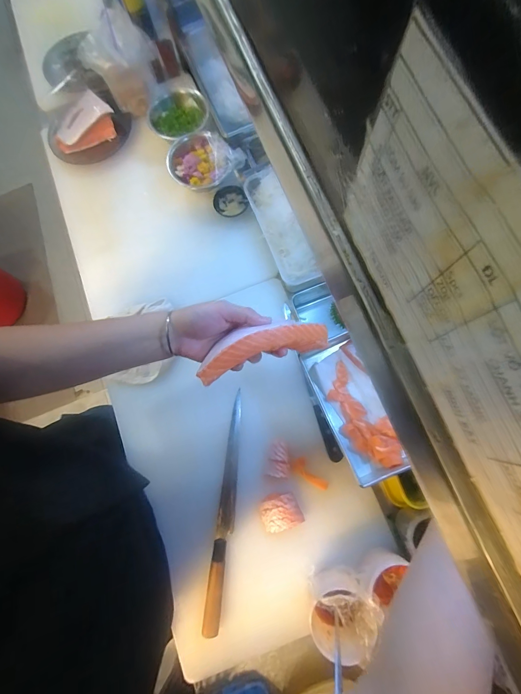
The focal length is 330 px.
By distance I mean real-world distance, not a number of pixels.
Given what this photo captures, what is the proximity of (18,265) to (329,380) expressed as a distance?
210.7 cm

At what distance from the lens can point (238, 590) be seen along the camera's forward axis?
21.80 inches

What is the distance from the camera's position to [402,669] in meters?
0.266

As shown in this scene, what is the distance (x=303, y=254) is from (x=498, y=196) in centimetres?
57.4

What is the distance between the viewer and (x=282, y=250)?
631mm

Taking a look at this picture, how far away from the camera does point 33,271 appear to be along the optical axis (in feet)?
6.258

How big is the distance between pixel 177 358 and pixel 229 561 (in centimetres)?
37.4

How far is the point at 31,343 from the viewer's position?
1.278ft

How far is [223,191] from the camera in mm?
706

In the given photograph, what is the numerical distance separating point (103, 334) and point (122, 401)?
10.44 inches

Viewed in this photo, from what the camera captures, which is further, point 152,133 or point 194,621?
point 152,133

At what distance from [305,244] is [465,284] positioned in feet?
1.865

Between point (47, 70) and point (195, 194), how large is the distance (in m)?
0.547

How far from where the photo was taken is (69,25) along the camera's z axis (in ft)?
3.600

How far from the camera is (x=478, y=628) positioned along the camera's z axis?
0.267 meters

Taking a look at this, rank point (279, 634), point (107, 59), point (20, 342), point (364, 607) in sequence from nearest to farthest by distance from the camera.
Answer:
point (20, 342) → point (364, 607) → point (279, 634) → point (107, 59)

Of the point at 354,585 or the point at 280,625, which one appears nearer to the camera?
the point at 354,585

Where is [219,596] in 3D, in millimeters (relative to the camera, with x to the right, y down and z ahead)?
(-67, 401, 523)

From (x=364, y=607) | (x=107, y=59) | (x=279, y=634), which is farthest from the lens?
(x=107, y=59)

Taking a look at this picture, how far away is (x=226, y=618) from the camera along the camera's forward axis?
53.9 centimetres

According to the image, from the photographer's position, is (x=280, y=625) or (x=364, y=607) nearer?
(x=364, y=607)

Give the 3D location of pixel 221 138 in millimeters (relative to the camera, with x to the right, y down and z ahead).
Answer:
(-80, -434, 678)

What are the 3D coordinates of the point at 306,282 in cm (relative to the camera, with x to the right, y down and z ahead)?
(8.7, -12.2, 61.3)
